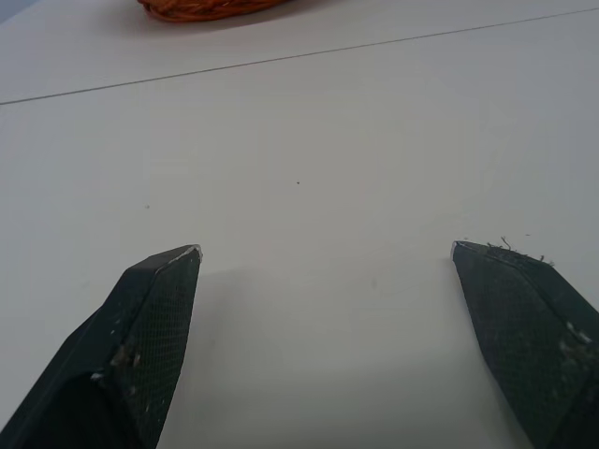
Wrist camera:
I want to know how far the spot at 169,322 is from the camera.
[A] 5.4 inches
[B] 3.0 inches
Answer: [B]
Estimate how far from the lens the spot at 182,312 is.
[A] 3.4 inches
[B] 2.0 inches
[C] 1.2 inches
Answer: [A]
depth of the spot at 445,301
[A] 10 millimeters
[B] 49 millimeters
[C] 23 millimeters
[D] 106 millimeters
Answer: [D]
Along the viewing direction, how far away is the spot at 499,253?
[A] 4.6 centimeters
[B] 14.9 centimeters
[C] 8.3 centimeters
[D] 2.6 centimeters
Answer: [C]
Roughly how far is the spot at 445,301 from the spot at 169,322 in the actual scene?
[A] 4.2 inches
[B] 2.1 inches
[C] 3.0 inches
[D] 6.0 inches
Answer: [C]
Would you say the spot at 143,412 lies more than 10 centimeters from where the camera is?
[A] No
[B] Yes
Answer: [A]
